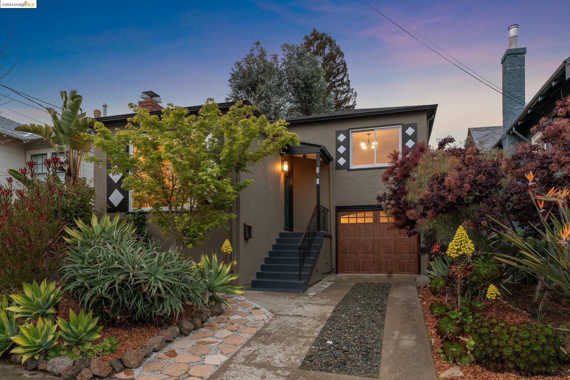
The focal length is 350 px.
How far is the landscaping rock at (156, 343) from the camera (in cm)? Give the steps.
Edges: (145, 343), (165, 343)
Physical size ~ 26.1 cm
Size in pixels = 165 - 145 = 20 px
Distance from the camera = focal length * physical size / size in pixels = 350 * 26.1 / 20 = 456.8 cm
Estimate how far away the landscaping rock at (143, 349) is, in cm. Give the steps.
Edges: (139, 346), (150, 356)
Physical size ~ 18.0 cm
Size in pixels = sqrt((150 - 139)**2 + (356 - 346)**2) = 15 px
Distance from the camera = focal length * physical size / size in pixels = 350 * 18.0 / 15 = 420.0 cm
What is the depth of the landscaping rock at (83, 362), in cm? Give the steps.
Edges: (74, 362), (91, 362)
Physical size ~ 19.4 cm
Size in pixels = 91 - 74 = 17 px
Distance from the camera = focal length * physical size / size in pixels = 350 * 19.4 / 17 = 399.4 cm
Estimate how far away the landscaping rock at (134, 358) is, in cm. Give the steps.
Edges: (120, 358), (144, 358)
Physical size ~ 27.9 cm
Size in pixels = 144 - 120 = 24 px
Distance from the camera = focal length * physical size / size in pixels = 350 * 27.9 / 24 = 406.9 cm
